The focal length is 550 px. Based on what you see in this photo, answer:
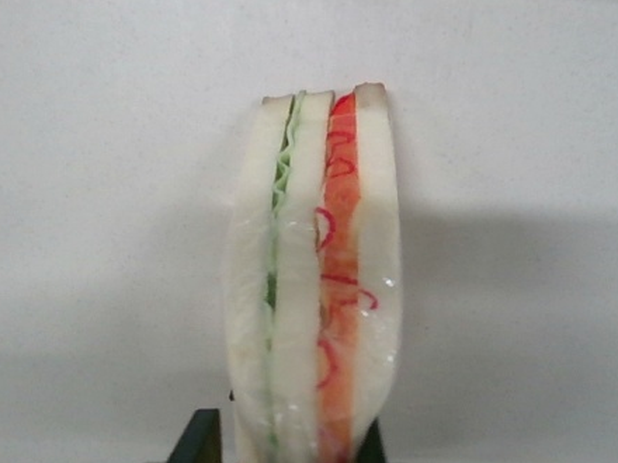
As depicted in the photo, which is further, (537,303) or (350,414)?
(537,303)

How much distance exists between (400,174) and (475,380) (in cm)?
9.4

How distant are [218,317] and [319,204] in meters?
0.101

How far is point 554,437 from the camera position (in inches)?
9.07

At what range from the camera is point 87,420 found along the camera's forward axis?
0.787 feet

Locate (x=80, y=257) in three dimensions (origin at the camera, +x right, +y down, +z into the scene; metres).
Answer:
(-0.093, 0.011, 0.225)

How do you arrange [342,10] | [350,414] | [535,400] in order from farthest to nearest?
[535,400] > [342,10] > [350,414]

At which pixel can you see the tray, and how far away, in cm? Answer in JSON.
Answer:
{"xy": [44, 199], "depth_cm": 22.1}

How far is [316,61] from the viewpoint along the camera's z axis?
20.6 cm

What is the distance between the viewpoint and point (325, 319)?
0.134 m

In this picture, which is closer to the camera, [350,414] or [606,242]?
[350,414]

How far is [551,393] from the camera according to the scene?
22.7 centimetres

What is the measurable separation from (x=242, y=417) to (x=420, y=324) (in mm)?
110

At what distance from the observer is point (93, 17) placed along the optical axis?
8.16 inches

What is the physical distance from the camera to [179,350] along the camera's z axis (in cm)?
23.1

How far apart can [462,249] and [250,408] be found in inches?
4.71

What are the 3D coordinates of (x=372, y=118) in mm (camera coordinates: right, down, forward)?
(20, -35, 172)

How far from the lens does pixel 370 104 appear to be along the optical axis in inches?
7.22
